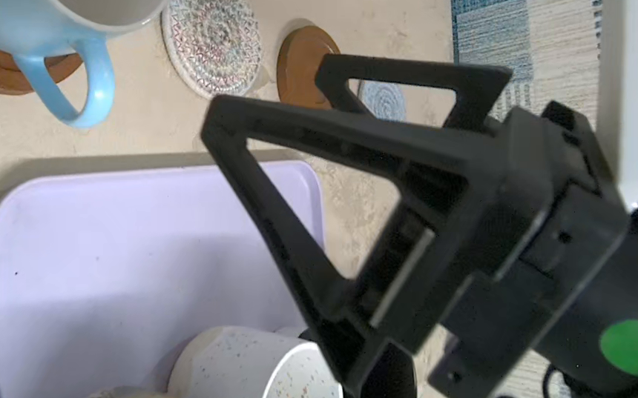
### Next: the point at (481,91) or the point at (466,190), which is closer to the camera?
the point at (466,190)

### If I'm looking through this camera, how far away is the point at (551,95)?
approx. 31.7 inches

### I need the depth offset of the point at (143,201) relative to the point at (360,340), please.
approx. 8.0 inches

### Estimate the distance between the camera and the point at (213,213).
approx. 15.4 inches

### Work out how far the point at (456,84) is from the camera's viewpoint.
approx. 8.4 inches

### Distance of the point at (466,190) relative to the point at (360,340)?
approx. 1.9 inches

